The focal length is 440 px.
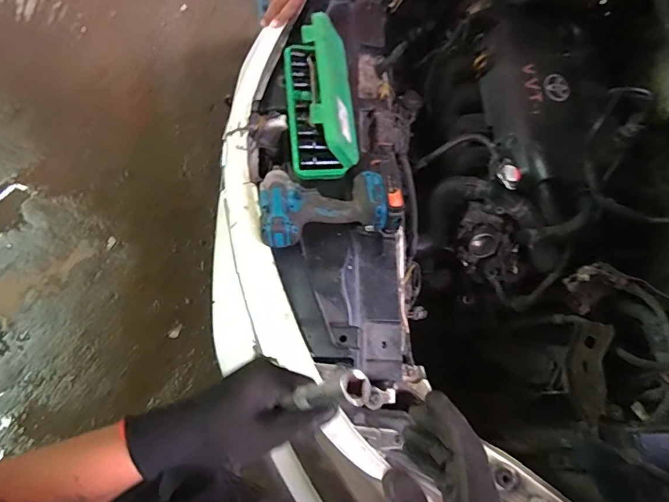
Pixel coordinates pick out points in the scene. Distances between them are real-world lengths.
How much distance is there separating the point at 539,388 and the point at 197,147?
132.0cm

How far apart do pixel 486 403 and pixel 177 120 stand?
1.399 m

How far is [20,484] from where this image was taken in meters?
0.302

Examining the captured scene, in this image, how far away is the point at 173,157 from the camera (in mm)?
1572

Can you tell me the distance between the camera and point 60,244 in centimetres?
142.8

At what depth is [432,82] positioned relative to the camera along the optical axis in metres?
1.025

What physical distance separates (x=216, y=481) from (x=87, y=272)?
1.136 metres

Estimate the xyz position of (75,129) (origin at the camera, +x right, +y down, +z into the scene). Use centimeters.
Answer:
(-92.0, -42.9, 160.5)

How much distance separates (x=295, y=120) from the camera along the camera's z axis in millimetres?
813

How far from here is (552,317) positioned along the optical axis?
925 mm

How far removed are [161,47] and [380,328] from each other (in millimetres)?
1614

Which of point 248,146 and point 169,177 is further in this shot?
point 169,177

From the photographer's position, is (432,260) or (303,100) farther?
(432,260)

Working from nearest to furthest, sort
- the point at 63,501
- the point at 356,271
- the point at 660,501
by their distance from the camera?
the point at 63,501
the point at 660,501
the point at 356,271

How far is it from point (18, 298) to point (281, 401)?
1.358 m

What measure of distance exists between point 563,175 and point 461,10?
576 millimetres

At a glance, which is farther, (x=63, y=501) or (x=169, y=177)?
(x=169, y=177)

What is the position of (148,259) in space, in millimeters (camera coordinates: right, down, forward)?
(-599, 29, 1438)

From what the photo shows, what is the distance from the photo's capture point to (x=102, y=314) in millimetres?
1361

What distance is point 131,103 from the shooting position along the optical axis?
5.465 feet

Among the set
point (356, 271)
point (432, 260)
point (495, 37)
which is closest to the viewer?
point (356, 271)

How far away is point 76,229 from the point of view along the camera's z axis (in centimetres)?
145.4

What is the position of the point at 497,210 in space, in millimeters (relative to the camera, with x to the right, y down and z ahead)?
(315, -78, 841)
